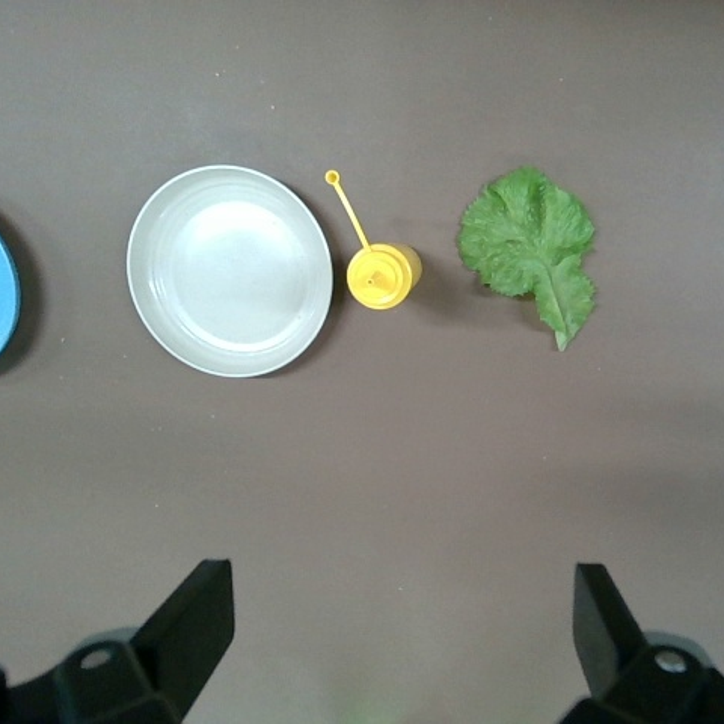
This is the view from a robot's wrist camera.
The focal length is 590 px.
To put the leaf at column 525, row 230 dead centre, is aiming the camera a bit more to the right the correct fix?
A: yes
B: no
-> A
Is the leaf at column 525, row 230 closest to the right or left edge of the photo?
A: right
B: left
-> A
